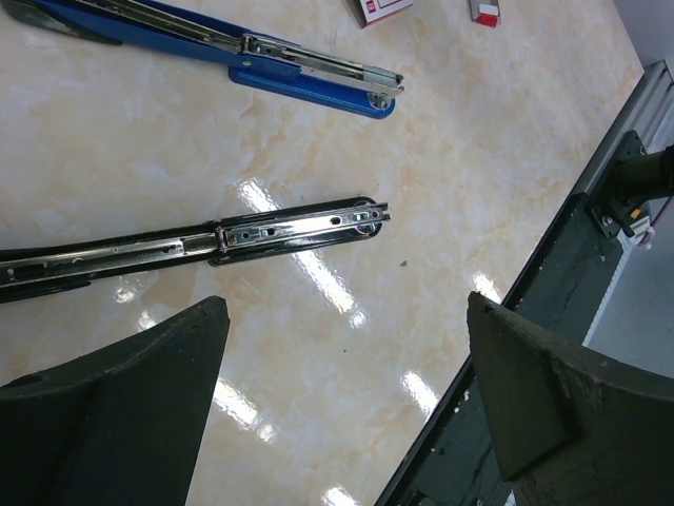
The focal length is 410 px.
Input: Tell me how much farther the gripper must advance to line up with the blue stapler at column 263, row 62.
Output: 0.215 m
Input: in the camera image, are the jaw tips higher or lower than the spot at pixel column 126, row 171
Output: lower
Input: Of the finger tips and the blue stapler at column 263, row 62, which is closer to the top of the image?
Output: the blue stapler at column 263, row 62
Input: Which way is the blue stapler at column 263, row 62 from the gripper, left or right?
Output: left
